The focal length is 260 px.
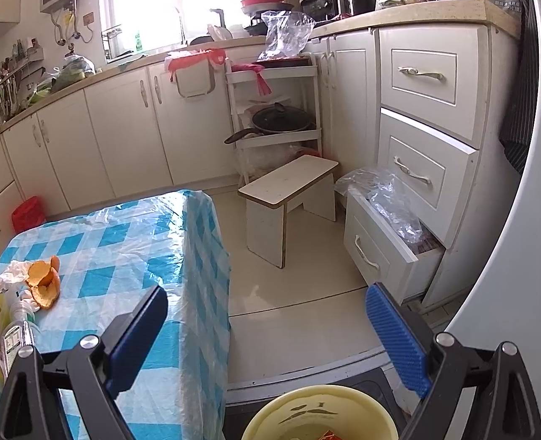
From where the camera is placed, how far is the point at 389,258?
1.749 ft

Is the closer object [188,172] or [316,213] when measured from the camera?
[316,213]

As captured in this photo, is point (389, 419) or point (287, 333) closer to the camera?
point (389, 419)

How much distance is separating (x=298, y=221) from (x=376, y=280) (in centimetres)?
52.2

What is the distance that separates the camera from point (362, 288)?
772mm

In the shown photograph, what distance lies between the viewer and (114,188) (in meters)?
1.27

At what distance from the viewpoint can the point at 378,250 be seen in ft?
1.92

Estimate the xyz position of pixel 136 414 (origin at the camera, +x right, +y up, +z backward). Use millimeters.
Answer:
(-115, -169, -153)

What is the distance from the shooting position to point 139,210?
44.4 cm

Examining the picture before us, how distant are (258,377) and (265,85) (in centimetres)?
94.3

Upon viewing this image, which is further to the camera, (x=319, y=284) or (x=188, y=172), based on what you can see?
(x=188, y=172)

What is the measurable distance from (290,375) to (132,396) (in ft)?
1.62

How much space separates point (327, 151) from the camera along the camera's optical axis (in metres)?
1.06

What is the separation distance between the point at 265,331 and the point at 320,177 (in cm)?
53.2

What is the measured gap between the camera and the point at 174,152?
123.3 cm

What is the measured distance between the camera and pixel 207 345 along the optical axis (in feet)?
1.09

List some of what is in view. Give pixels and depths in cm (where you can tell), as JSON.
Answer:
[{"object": "yellow basin", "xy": [319, 433], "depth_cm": 40.6}, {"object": "bowl", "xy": [267, 423], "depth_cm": 31.7}, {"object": "orange peel", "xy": [43, 282]}]

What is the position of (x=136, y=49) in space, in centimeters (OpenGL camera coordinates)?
(-89.9, 114.7, -129.1)
